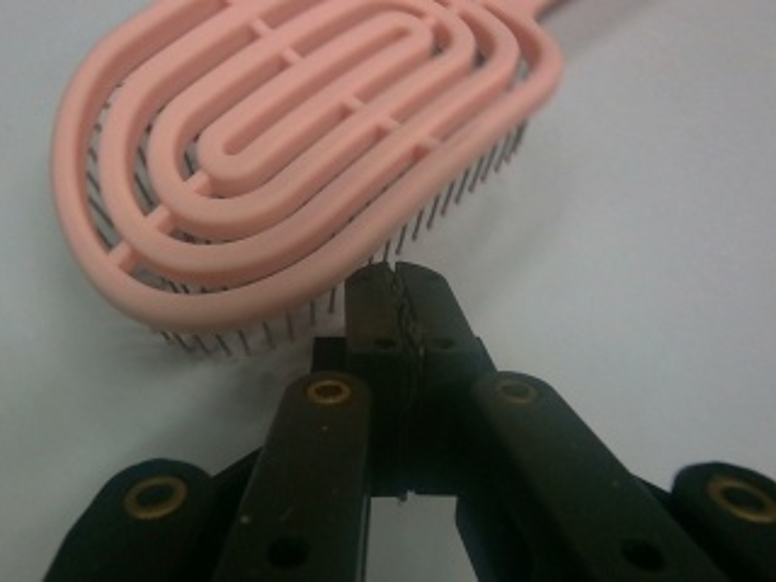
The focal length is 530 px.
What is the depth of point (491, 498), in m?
0.068
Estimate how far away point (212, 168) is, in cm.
10.0
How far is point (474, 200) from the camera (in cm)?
14.1
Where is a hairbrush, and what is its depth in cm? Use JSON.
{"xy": [282, 127], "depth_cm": 10.6}
